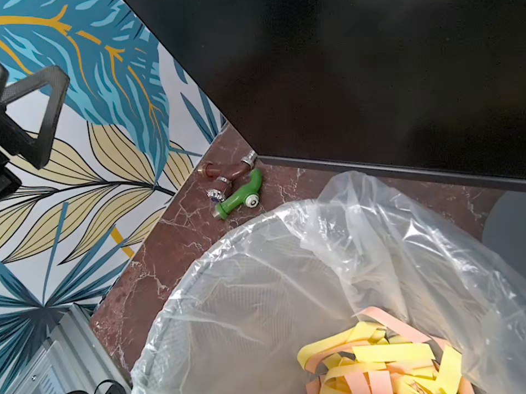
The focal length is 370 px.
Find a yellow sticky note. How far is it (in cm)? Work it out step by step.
Position in the image: (376, 352)
Endpoints: (354, 354), (432, 351)
Size in the image = √((432 − 354)² + (354 − 351)²) = 78 px
True size ≈ 7.3 cm
Distance = focal length × true size / size in the image = 370 × 7.3 / 78 = 34.6 cm
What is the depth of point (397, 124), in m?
0.271
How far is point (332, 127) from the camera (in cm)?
30.8
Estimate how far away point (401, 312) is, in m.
0.312
